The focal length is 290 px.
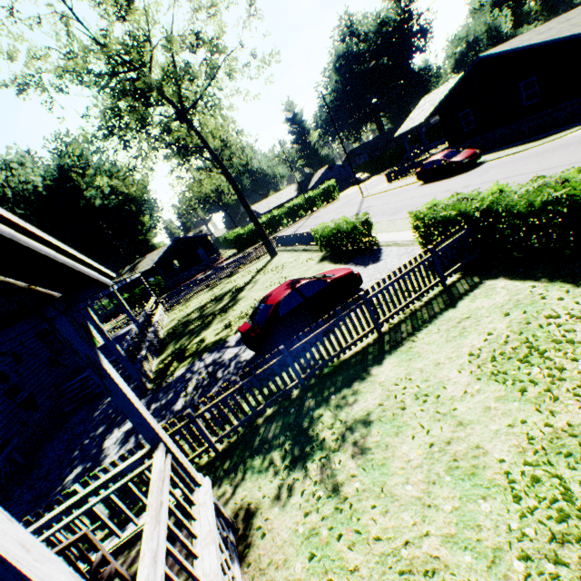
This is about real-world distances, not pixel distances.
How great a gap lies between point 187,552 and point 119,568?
0.80 meters

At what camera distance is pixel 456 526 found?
3529mm

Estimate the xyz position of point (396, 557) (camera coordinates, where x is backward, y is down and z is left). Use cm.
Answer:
(-353, 325, -128)

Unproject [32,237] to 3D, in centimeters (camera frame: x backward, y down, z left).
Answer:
(-273, -50, 243)

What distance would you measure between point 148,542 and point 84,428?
11.9 meters

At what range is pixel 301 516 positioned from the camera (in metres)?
4.52

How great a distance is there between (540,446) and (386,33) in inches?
3401

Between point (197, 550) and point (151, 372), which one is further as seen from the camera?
point (151, 372)

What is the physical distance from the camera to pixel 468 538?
11.1 ft

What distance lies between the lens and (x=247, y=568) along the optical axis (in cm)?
421

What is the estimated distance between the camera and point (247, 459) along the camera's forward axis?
6.03 m

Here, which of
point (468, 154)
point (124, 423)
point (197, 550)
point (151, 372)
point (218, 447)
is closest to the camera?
point (197, 550)

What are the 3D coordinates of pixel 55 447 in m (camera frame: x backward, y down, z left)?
(-11.53, 6.22, 9.32)

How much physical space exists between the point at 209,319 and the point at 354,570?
1563 centimetres

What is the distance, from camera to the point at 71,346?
12.2 ft

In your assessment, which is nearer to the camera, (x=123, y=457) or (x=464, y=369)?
(x=464, y=369)

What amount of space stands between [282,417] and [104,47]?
22.1m

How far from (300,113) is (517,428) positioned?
8239 centimetres

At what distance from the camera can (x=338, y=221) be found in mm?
16844

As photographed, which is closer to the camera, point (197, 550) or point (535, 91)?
point (197, 550)

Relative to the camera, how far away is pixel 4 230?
240cm

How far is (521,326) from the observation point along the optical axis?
5805mm

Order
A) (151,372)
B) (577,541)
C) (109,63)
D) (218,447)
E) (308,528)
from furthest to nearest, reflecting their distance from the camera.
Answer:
1. (109,63)
2. (151,372)
3. (218,447)
4. (308,528)
5. (577,541)
